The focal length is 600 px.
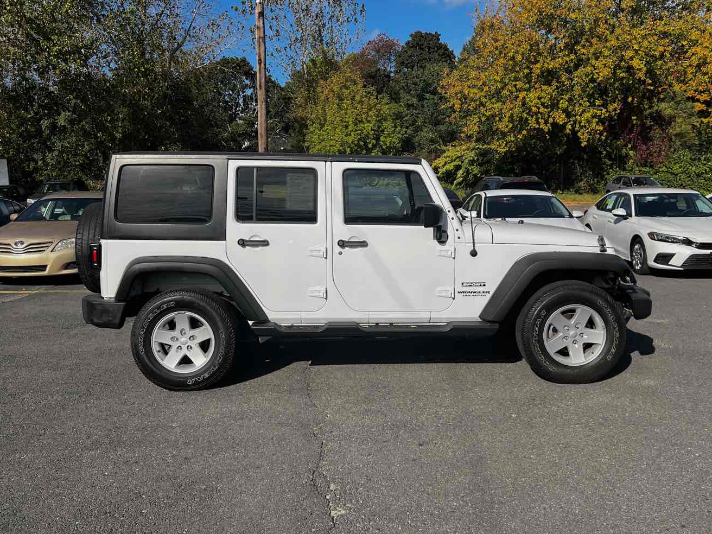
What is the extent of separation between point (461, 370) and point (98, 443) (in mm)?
2976

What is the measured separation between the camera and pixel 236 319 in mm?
4985

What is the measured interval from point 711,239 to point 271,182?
26.0ft

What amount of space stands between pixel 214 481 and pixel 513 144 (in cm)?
2820

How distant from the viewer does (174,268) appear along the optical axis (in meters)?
4.79

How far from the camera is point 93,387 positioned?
504cm

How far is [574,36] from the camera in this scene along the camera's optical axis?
26715 mm

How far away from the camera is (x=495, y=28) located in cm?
2828

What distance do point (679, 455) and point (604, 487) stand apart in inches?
28.1

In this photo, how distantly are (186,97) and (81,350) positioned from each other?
77.8 feet

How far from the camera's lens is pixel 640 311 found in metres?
5.00

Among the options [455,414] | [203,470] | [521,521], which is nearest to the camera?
[521,521]

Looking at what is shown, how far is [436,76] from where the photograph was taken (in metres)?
59.5

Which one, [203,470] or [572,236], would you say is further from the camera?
[572,236]

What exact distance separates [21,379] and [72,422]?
4.35ft

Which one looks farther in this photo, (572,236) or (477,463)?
(572,236)

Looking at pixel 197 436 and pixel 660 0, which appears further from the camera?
pixel 660 0

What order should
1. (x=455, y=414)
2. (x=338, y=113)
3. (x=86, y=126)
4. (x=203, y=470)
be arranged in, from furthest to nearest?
(x=338, y=113) → (x=86, y=126) → (x=455, y=414) → (x=203, y=470)

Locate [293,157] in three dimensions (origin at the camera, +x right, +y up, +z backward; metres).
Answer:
(-0.51, 0.89, -4.91)

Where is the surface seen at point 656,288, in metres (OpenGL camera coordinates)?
(4.62, -0.34, -9.15)

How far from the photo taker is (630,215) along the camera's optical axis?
1106cm

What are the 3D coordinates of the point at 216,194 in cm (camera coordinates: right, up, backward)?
(-111, 58, -480)

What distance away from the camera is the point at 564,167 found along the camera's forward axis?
107 ft
